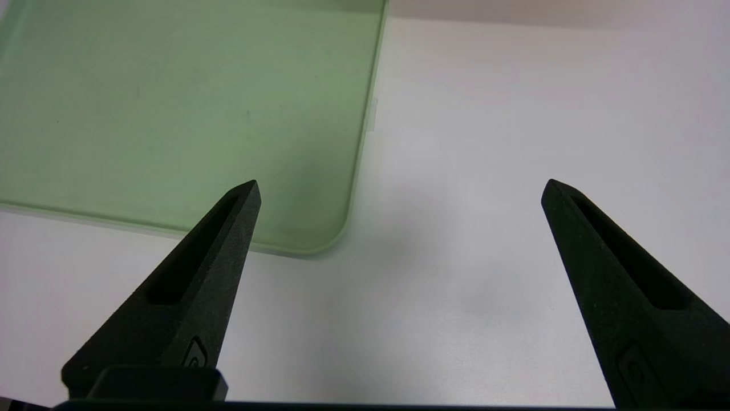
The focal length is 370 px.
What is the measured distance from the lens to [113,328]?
0.210 feet

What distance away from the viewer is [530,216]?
28.3 cm

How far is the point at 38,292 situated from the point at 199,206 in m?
0.15

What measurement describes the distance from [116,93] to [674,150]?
482mm

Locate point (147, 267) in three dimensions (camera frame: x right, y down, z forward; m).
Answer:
(-0.180, 0.049, 0.300)

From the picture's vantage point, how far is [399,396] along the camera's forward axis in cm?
26.0

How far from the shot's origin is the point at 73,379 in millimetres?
56

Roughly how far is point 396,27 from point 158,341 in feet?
1.11

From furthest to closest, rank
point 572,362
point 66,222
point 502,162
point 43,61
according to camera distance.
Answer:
point 43,61
point 66,222
point 502,162
point 572,362

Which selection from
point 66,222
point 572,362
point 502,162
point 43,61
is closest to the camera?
point 572,362

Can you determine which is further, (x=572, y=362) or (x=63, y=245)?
(x=63, y=245)

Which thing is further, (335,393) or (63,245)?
(63,245)

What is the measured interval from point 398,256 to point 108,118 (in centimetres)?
29.4

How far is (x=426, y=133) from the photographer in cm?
30.8

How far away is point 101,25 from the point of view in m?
0.37

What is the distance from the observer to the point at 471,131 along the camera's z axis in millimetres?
305

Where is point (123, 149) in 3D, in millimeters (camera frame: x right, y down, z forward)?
(-218, -52, 328)

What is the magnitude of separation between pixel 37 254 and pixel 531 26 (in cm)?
47.1

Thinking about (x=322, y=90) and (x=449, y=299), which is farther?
(x=322, y=90)

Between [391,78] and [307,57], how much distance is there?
8.0 cm

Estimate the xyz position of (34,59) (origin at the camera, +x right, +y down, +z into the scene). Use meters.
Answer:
(-0.329, -0.147, 0.362)

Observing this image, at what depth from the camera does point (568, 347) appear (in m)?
0.26

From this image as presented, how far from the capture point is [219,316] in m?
0.08
